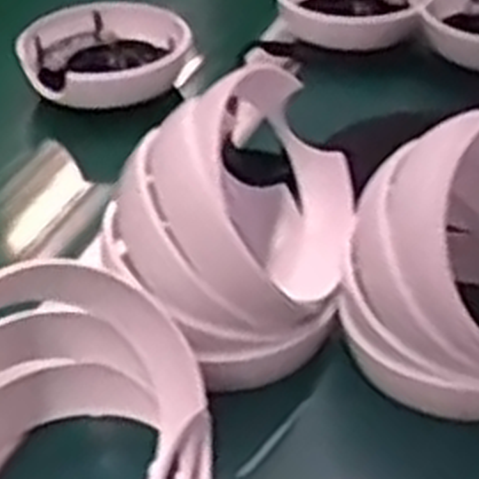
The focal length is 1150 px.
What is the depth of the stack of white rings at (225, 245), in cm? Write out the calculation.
Opposite edges: (152, 128), (329, 335)
True size ≈ 13.3 cm
Size in the image = sqrt((329 - 152)^2 + (335 - 128)^2) = 272 px
Distance from the camera = focal length * true size / size in the image = 1150 * 13.3 / 272 = 56.2 cm
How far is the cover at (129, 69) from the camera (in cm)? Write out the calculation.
Opposite edges: (20, 66), (193, 41)
True size ≈ 12.2 cm
Size in the image = sqrt((193 - 20)^2 + (66 - 41)^2) = 175 px
Distance from the camera = focal length * true size / size in the image = 1150 * 12.2 / 175 = 80.2 cm
